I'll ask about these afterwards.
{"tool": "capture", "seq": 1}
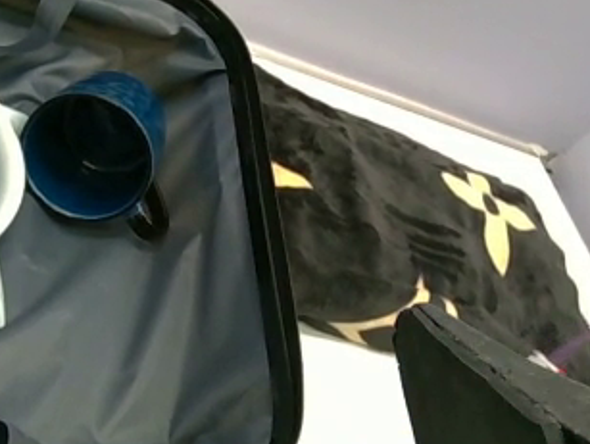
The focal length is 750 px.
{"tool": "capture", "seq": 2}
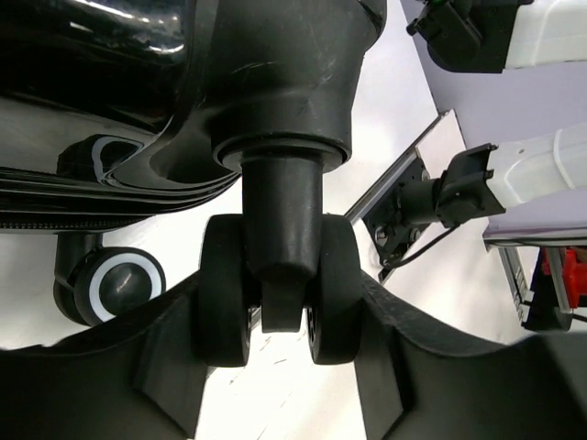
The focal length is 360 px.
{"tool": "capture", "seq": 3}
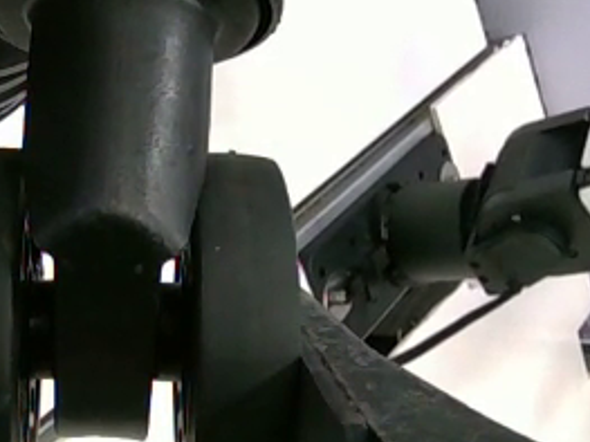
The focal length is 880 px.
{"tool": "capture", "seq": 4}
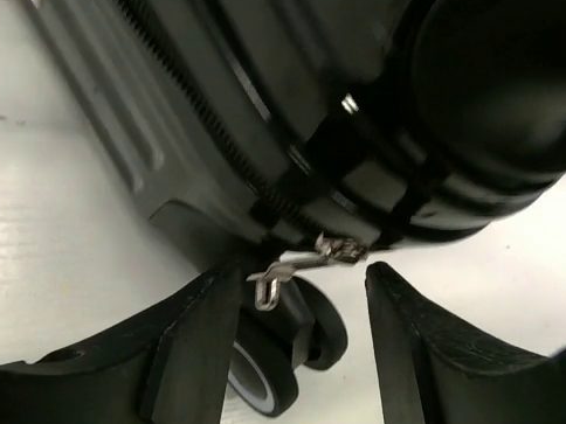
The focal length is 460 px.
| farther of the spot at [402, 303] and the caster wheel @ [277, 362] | caster wheel @ [277, 362] |
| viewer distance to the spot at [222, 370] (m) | 0.145 |
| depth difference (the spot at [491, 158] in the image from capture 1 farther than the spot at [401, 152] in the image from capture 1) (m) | 0.229 |
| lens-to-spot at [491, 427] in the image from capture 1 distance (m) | 0.103 |
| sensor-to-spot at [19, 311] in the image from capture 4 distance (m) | 0.200 |
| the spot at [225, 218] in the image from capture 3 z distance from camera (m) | 0.118 |
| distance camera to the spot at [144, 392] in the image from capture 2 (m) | 0.079 |
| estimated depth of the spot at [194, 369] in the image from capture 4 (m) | 0.113 |
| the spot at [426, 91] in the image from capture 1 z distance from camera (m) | 0.967 |
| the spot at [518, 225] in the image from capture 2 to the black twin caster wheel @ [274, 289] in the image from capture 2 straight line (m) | 0.769 |
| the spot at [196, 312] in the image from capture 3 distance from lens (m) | 0.112 |
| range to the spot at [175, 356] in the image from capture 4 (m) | 0.099 |
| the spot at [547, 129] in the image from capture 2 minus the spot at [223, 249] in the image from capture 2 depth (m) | 0.536 |
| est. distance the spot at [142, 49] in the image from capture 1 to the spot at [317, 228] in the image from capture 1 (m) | 0.202 |
